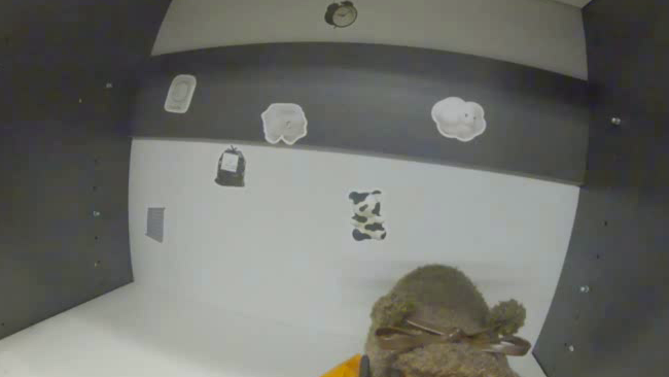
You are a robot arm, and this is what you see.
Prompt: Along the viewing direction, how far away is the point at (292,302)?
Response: about 31.4 cm

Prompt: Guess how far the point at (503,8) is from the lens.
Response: about 25.0 cm

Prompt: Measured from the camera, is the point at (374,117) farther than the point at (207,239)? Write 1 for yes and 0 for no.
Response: 0

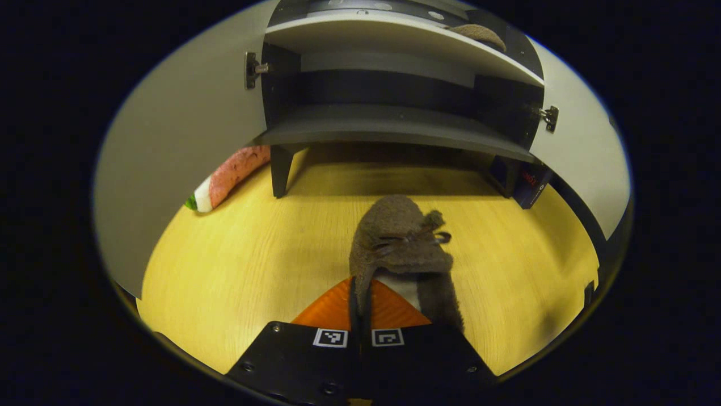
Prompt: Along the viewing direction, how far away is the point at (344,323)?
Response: about 7.7 cm

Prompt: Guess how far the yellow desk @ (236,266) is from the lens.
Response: about 18.5 cm

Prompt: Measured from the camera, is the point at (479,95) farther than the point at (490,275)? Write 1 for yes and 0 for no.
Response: 1

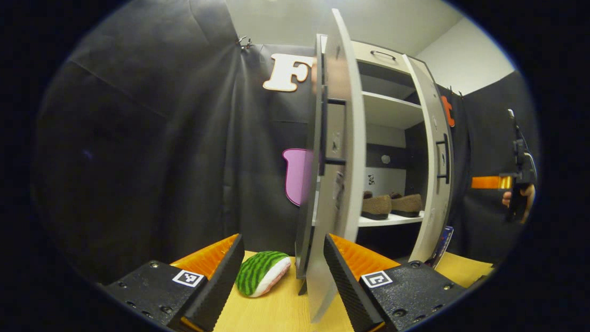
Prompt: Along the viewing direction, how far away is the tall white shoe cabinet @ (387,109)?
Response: about 57.8 cm

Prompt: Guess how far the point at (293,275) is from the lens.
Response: about 52.4 cm

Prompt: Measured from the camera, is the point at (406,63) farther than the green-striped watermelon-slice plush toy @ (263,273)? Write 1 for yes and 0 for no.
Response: 1

